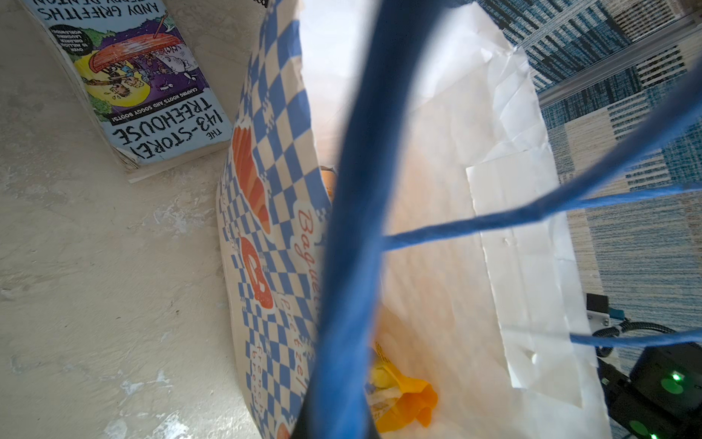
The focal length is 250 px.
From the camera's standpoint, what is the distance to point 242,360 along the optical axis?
0.257 metres

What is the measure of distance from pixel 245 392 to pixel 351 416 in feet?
0.844

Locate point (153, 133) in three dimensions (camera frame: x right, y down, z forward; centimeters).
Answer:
(-21.7, -8.8, 26.2)

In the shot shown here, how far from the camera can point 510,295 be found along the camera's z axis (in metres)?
0.234

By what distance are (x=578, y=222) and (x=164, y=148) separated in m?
0.920

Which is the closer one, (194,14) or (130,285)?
(130,285)

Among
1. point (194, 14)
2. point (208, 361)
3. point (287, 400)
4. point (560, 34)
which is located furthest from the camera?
point (560, 34)

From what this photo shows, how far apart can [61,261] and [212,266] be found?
0.134 m

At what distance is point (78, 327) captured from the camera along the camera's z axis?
0.228 m

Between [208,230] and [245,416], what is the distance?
208mm

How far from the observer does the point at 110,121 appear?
0.237m

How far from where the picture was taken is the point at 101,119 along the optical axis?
0.763 feet

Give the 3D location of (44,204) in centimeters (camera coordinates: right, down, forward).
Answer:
(-30.1, -1.3, 22.7)

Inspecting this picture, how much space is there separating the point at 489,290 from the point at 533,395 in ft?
0.275

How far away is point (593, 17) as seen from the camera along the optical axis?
1.809 ft

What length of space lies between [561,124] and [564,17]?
11.27 inches

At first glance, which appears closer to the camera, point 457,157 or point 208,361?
point 457,157

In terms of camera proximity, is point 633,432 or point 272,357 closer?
point 272,357

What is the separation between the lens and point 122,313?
0.809 feet

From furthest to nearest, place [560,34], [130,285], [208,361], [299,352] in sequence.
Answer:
[560,34] > [208,361] > [130,285] > [299,352]

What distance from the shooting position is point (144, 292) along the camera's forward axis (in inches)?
10.19

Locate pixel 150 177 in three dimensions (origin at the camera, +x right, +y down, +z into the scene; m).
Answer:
(-0.233, -0.046, 0.278)

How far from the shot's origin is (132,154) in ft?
0.782
